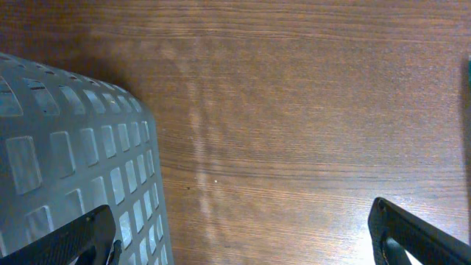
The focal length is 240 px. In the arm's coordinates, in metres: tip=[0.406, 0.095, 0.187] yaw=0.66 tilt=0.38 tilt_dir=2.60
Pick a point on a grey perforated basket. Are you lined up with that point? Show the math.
Grey perforated basket: pixel (81, 164)
Going straight down, the gripper lands at: (258, 144)
Gap right in the picture ≈ -0.103 m
Gap up in the picture ≈ 0.008 m, after correcting for the viewing angle (in raw pixels, the point is below the landing spot)
Picture right, in the arm's axes = (cos(yaw), sin(yaw)) = (cos(0.66), sin(0.66)) = (0.790, 0.613)
Picture up, in the arm's axes = (-sin(yaw), cos(yaw)) = (-0.613, 0.790)
Move = gap right × picture right + gap up × picture up = -0.103 × (0.790, 0.613) + 0.008 × (-0.613, 0.790) = (-0.086, -0.057) m
New position = tip + move = (0.406, 0.095) + (-0.086, -0.057) = (0.320, 0.038) m
Distance to move = √((-0.086)² + (-0.057)²) = 0.103 m
Lined up (within 0.02 m)? 0.103 ≥ 0.02, so no
